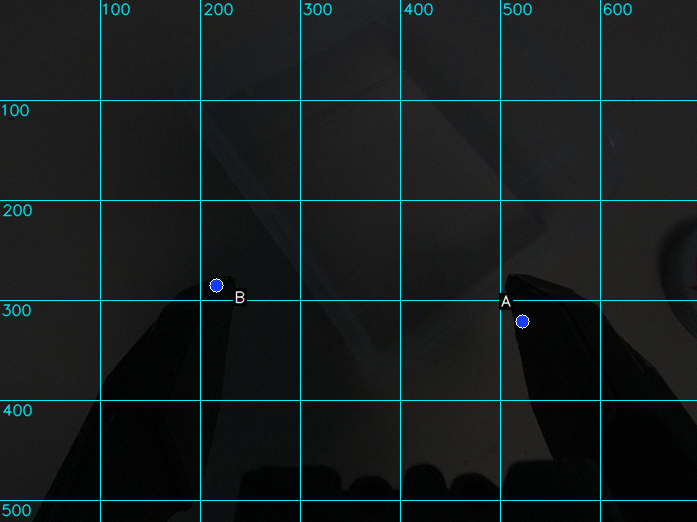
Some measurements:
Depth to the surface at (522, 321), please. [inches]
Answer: 4.6
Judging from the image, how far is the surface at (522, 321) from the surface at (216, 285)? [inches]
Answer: 3.0
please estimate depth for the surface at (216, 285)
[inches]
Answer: 4.7
